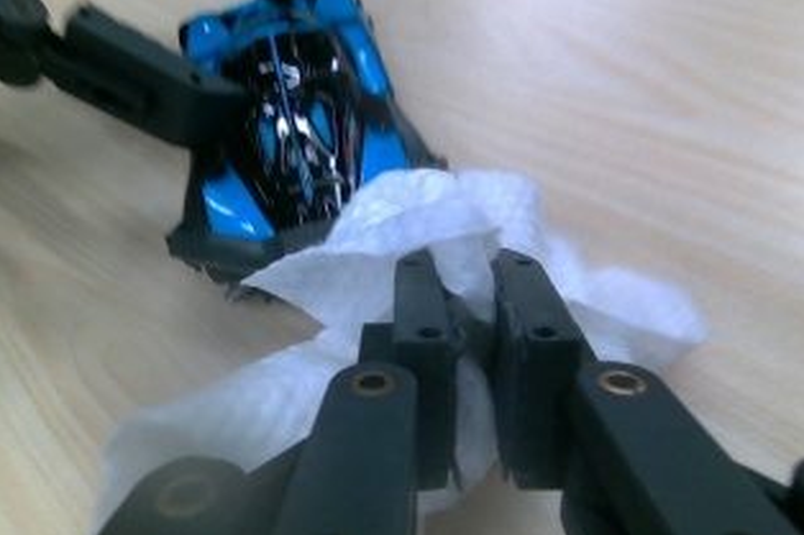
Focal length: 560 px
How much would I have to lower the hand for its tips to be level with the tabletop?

The tips are 0.034 meters up.

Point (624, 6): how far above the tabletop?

It's 0.000 meters up.

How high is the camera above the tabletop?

It's 0.130 meters up.

